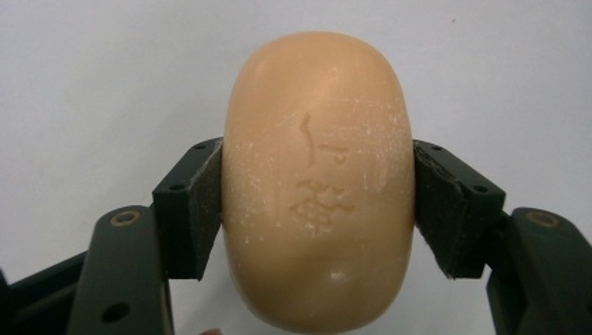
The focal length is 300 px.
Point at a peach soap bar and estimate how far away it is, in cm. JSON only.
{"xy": [319, 177], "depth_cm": 7.7}
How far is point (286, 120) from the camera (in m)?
0.08
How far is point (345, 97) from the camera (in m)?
0.08
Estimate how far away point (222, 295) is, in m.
0.14
